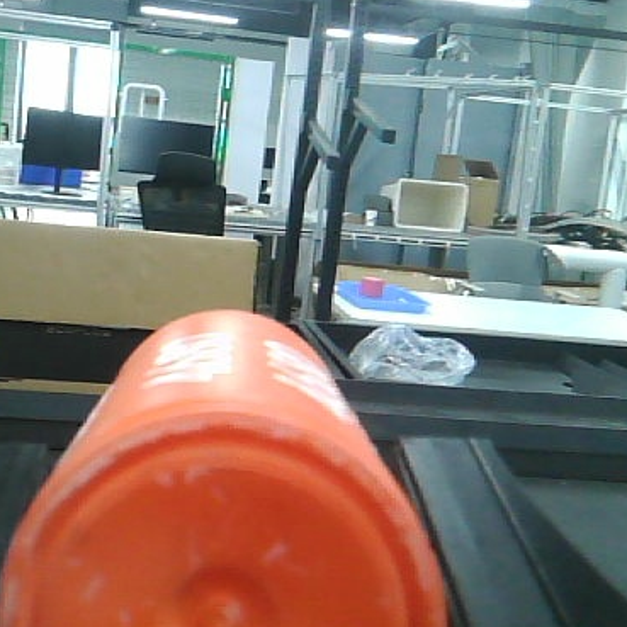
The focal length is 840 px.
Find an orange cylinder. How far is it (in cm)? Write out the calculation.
Pixel: (228, 583)
Endpoints: (31, 505), (412, 505)
Size in pixels = 412 - 31 = 381 px
True size ≈ 3.7 cm
Distance from the camera = focal length * true size / size in pixels = 840 * 3.7 / 381 = 8.2 cm
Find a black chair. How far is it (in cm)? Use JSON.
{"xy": [182, 203], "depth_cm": 331.5}
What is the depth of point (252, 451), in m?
0.082
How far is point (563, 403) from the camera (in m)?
1.398
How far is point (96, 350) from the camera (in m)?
1.059
